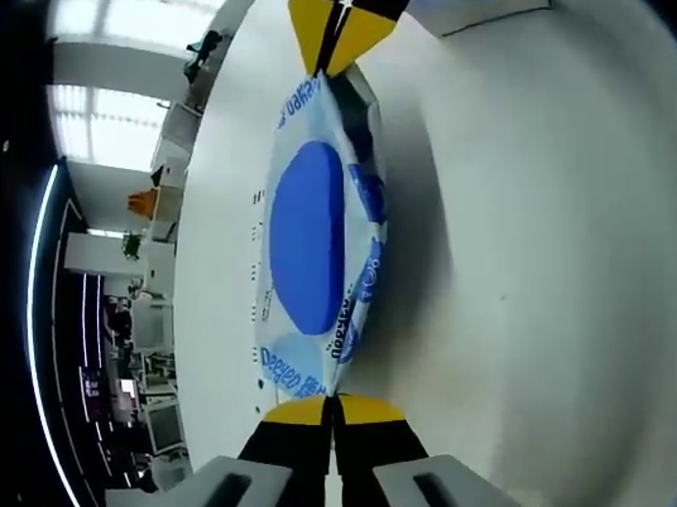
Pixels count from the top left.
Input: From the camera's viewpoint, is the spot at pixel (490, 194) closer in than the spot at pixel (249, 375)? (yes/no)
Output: yes
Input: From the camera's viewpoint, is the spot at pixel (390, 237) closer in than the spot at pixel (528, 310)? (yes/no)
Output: no
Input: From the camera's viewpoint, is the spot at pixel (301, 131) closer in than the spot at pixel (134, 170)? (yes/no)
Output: yes
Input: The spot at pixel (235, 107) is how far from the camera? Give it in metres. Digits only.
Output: 0.463
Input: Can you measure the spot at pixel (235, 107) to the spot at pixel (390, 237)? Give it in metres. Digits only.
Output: 0.489
